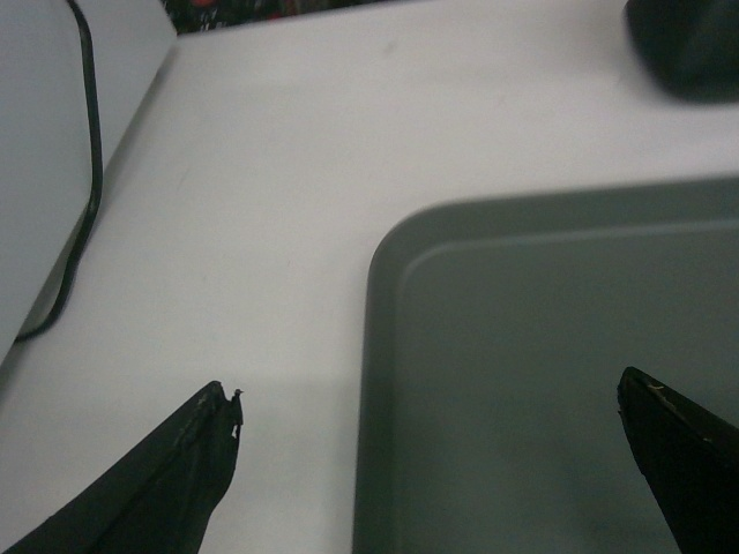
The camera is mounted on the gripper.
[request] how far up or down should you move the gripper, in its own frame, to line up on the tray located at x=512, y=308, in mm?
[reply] Down by 25 mm.
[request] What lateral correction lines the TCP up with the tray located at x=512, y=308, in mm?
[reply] Right by 42 mm.
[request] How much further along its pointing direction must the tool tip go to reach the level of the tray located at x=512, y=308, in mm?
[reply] 69 mm.
